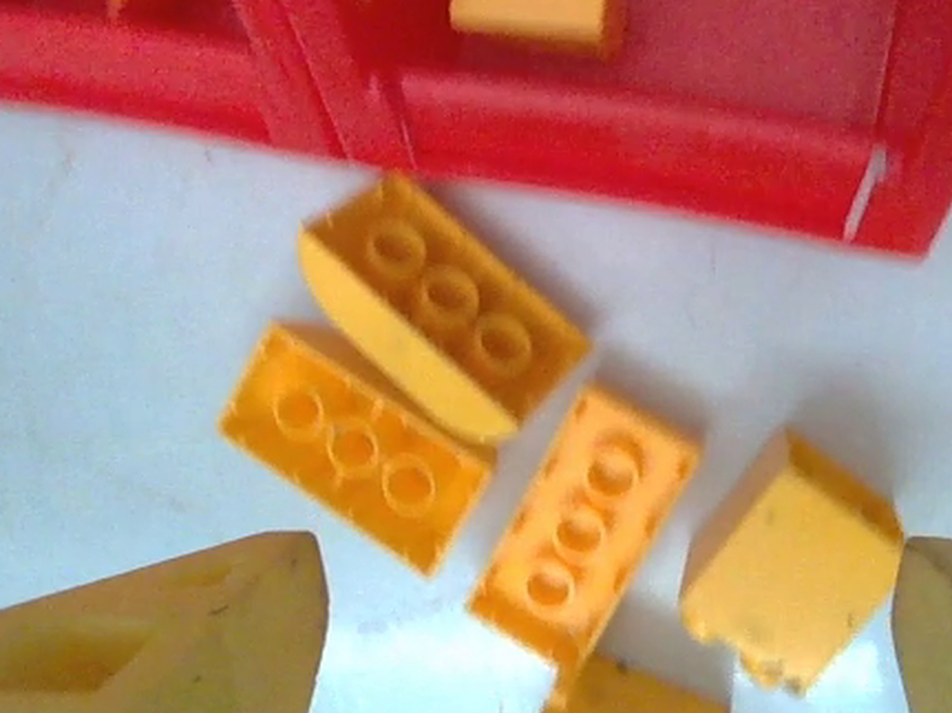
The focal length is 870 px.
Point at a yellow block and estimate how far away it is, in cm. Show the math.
Pixel: (418, 294)
Endpoints: (329, 212), (537, 403)
Apparent span = √((537 − 329)² + (403 − 212)²) = 282 px
True span ≈ 6.2 cm
Distance = focal length × true span / apparent span = 870 × 6.2 / 282 = 19.1 cm
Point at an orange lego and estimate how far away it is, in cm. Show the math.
Pixel: (615, 475)
Endpoints: (526, 497), (639, 561)
Apparent span = √((639 − 526)² + (561 − 497)²) = 130 px
True span ≈ 3.1 cm
Distance = focal length × true span / apparent span = 870 × 3.1 / 130 = 20.7 cm
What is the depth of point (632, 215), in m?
0.207
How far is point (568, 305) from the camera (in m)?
0.212
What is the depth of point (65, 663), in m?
0.073
